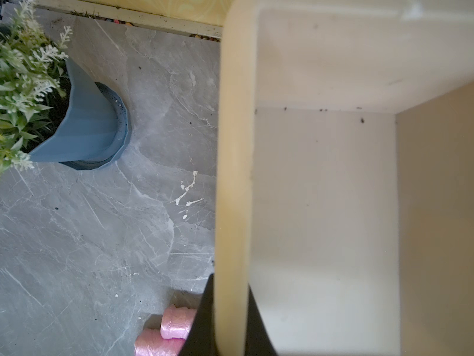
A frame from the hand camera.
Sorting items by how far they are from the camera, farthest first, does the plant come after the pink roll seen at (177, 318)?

Yes.

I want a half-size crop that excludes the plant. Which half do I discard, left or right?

Left.

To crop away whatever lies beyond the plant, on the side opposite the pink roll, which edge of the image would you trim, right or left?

Left.

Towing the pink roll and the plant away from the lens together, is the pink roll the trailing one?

No.

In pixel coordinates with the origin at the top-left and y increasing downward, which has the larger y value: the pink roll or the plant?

The pink roll.

